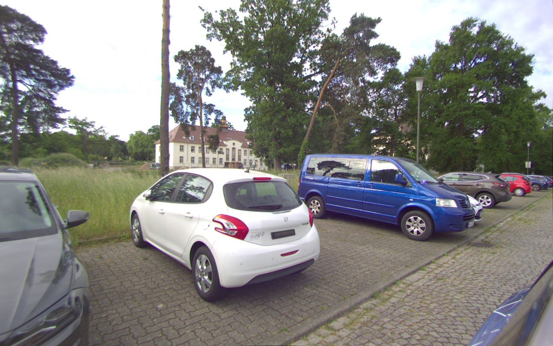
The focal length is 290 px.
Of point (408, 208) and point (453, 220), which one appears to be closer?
point (453, 220)

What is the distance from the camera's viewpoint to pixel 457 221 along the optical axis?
6199 mm

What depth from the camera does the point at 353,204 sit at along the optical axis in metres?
7.78

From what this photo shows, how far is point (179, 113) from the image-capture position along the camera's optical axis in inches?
1972

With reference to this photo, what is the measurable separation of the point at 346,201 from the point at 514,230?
15.4 feet

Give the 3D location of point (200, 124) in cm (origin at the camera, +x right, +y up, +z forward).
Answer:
(-1240, 733, 4881)

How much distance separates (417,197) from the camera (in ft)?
21.7

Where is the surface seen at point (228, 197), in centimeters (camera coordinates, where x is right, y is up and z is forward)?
(-52, -32, 338)

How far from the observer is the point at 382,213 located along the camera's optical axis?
7.23 meters

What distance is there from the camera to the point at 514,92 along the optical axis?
44360mm

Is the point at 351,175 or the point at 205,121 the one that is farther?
the point at 205,121

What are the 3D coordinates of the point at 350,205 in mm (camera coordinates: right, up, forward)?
(2130, -950, 7876)

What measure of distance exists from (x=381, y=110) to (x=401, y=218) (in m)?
43.7

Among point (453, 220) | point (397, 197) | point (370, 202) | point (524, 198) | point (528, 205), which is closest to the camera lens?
point (453, 220)

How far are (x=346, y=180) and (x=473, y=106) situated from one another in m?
47.2

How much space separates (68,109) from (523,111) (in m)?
65.2

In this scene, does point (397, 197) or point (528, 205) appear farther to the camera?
point (528, 205)

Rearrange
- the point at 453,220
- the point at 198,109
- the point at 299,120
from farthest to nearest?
the point at 198,109
the point at 299,120
the point at 453,220

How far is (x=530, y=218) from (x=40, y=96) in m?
48.0

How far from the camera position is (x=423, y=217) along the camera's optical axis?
6538 millimetres

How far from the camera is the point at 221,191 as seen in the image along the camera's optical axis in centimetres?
347

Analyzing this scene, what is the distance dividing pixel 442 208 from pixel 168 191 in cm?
568

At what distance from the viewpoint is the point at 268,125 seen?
44.0 metres
